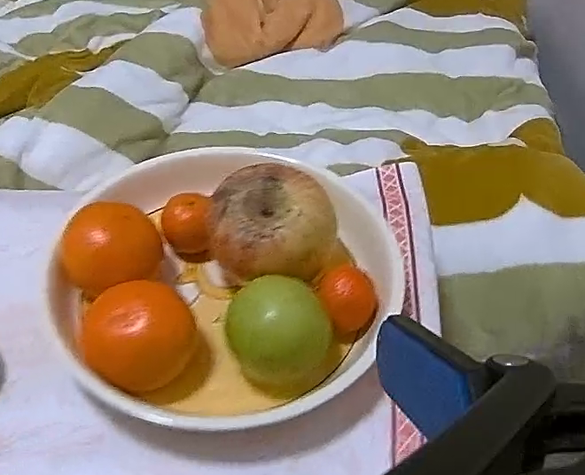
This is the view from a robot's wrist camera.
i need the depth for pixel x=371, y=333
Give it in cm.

Maybe 34.5 centimeters.

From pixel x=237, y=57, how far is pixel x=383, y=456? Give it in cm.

Somewhere around 69.2 centimeters.

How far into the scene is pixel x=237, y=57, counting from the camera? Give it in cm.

About 89.6 centimeters from the camera.

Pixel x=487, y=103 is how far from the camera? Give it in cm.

81.4 centimeters or so.

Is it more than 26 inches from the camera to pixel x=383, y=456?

No

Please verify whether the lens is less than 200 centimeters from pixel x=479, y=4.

Yes

